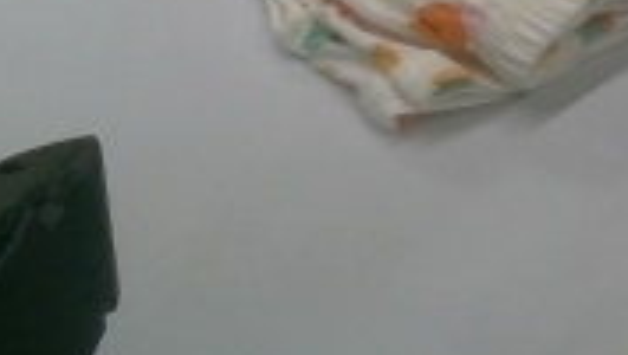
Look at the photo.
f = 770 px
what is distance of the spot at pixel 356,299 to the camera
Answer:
19.3 centimeters
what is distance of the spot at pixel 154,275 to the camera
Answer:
20.5 centimeters
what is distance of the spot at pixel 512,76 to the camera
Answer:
22.7 centimeters
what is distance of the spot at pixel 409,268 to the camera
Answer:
19.8 centimeters
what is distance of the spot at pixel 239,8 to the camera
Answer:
29.5 centimeters
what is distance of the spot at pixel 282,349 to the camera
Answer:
18.5 centimeters
